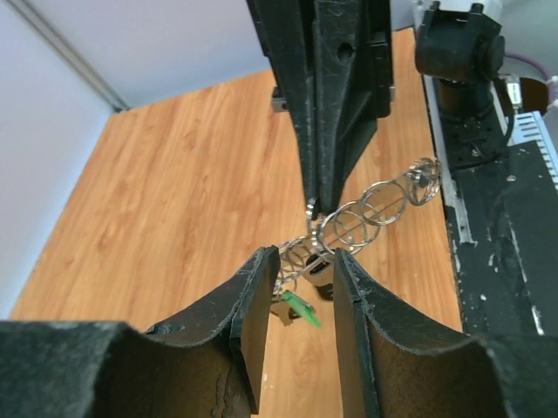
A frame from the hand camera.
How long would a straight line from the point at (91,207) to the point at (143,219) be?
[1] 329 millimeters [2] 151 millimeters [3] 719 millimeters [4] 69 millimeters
2
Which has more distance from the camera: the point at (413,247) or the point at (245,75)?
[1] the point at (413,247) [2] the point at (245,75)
2
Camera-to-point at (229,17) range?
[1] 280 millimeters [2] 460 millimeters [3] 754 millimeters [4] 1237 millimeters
3
